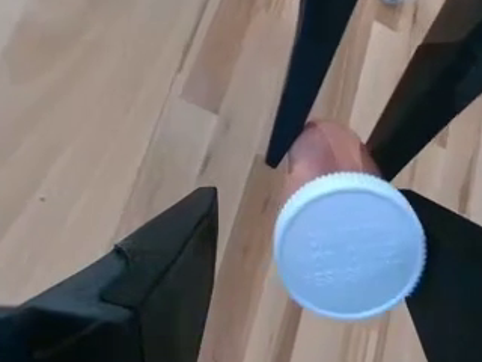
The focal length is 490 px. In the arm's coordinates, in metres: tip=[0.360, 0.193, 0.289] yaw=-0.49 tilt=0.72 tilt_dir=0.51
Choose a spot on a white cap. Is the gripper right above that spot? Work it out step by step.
White cap: pixel (350, 236)
Spot straight below the gripper: (157, 231)
Error right in the picture ~ -0.009 m (measured in the arm's xy plane; from this camera angle, the point appears right of the landing spot)
Error up in the picture ~ -0.006 m
Picture right, in the arm's axes = (cos(yaw), sin(yaw)) = (cos(-0.49), sin(-0.49)) = (0.882, -0.471)
Picture up, in the arm's axes = (-sin(yaw), cos(yaw)) = (0.471, 0.882)
Move = error right * picture right + error up * picture up = -0.009 * (0.882, -0.471) + (-0.006) * (0.471, 0.882) = (-0.011, -0.001) m
New position = tip + move = (0.360, 0.193) + (-0.011, -0.001) = (0.349, 0.192) m
Distance to move = sqrt((-0.011)**2 + (-0.001)**2) = 0.011 m
Lined up (within 0.02 m)? 0.011 < 0.02, so yes
